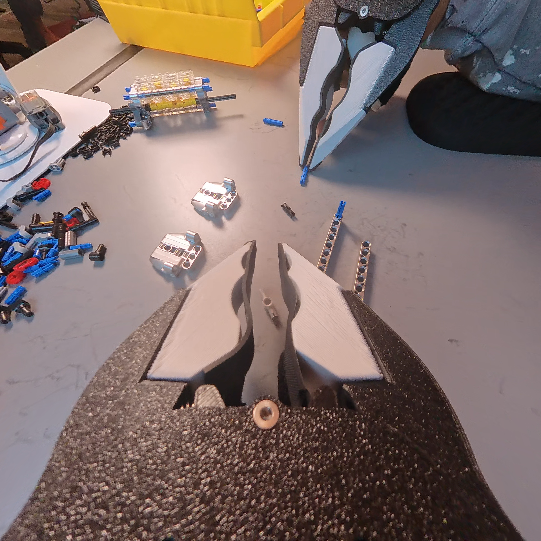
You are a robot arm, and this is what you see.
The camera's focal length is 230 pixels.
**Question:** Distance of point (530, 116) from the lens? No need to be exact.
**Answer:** It's 9 inches away.

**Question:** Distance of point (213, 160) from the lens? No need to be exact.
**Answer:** It's 10 inches away.

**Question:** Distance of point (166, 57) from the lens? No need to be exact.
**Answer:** It's 14 inches away.

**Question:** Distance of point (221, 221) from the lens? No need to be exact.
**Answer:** It's 8 inches away.

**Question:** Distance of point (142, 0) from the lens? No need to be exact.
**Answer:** It's 13 inches away.

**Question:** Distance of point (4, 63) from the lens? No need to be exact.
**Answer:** It's 66 inches away.

